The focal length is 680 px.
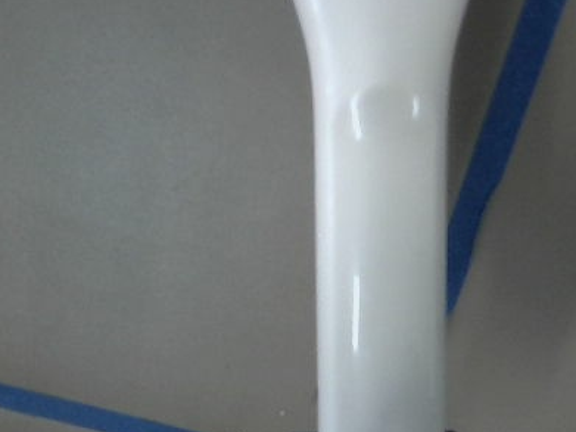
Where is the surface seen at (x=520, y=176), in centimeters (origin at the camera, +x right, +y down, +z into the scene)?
(6.3, -1.1, 18.4)

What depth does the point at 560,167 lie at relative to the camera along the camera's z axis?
0.182 meters

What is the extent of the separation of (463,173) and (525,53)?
0.035m

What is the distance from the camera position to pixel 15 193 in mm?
206

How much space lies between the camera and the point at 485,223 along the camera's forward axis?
190 millimetres

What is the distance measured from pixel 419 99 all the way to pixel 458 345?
0.370 feet

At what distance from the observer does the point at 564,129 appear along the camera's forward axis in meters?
0.178

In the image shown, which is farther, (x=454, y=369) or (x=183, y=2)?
(x=454, y=369)

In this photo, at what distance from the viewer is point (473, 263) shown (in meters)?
0.194

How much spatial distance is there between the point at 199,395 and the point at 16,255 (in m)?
0.072

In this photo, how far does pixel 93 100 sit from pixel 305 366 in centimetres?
10.1

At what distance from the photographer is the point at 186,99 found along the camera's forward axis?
18.9 cm

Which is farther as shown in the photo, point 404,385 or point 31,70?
point 31,70

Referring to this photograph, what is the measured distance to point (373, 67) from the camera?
4.40 inches

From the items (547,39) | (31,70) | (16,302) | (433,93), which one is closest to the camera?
(433,93)

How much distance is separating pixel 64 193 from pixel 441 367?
13.0cm

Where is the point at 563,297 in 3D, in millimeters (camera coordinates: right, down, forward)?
(80, 23, 194)

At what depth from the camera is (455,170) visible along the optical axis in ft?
0.612

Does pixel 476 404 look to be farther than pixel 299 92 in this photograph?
Yes

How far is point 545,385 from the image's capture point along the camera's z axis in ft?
0.672

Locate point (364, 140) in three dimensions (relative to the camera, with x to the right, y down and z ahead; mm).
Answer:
(13, -12, 113)

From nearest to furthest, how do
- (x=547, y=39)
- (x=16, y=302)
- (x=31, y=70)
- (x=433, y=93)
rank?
(x=433, y=93), (x=547, y=39), (x=31, y=70), (x=16, y=302)

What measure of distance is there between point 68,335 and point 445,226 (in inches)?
5.75
